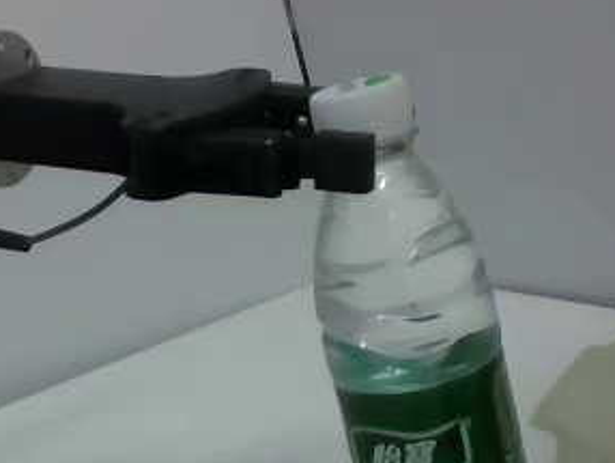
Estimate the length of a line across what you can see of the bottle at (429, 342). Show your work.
Actual size ~ 6.0 cm
Edges: (327, 363), (498, 329)
Size in the image = sqrt((498 - 327)**2 + (363 - 329)**2) = 174 px
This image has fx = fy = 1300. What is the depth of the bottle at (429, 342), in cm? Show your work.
Distance from the camera = focal length * actual size / size in the image = 1300 * 6.0 / 174 = 44.8 cm
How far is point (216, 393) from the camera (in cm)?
80.4
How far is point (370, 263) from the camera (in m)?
0.435
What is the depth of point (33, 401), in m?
0.897
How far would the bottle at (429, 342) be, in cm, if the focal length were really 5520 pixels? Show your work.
Distance from the camera = focal length * actual size / size in the image = 5520 * 6.0 / 174 = 190.3 cm
